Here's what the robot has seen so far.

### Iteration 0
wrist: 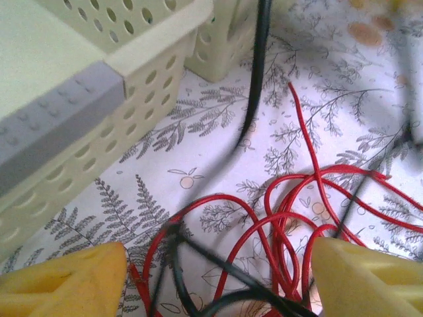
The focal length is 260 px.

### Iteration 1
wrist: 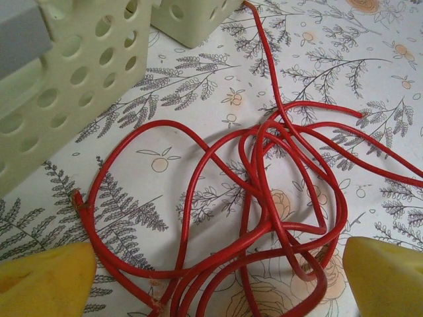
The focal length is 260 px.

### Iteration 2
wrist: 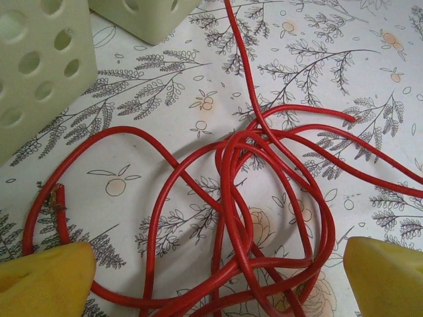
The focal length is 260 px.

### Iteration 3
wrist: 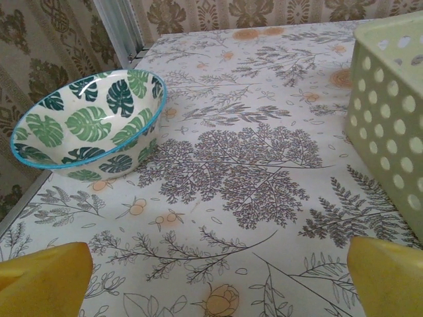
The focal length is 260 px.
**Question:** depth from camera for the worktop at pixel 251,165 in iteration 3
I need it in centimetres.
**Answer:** 21 cm

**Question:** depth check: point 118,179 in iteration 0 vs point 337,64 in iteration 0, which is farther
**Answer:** Point 337,64 in iteration 0

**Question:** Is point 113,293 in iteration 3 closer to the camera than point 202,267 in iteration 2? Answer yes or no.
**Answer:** No

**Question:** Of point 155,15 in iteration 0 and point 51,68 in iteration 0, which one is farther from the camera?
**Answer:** Point 51,68 in iteration 0

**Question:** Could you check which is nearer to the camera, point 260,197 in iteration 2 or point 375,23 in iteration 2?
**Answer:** Point 260,197 in iteration 2

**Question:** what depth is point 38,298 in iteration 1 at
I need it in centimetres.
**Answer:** 7 cm

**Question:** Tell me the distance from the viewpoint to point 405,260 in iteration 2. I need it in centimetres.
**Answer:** 7 cm

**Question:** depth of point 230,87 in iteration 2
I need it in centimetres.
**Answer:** 15 cm

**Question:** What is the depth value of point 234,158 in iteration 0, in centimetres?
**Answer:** 17 cm

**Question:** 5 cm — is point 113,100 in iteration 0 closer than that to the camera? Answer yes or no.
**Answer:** No

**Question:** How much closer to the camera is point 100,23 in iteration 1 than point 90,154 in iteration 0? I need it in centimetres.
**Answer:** 3 cm

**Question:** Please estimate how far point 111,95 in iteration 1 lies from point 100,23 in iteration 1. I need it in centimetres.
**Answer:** 4 cm

